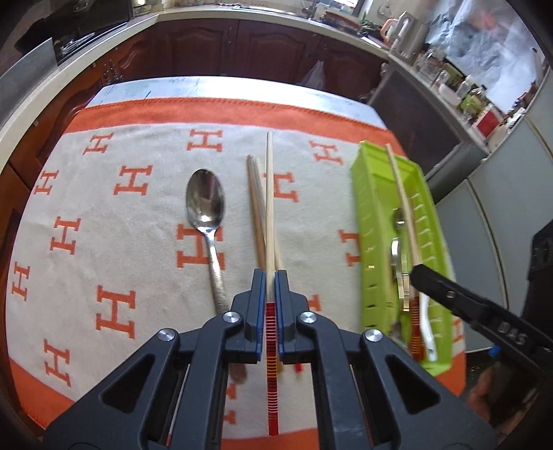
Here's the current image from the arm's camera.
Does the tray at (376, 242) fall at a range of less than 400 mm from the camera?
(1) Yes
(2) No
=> (1) Yes
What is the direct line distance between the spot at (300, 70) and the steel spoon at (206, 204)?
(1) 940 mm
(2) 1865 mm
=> (1) 940 mm
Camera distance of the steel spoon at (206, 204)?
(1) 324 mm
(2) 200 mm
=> (2) 200 mm
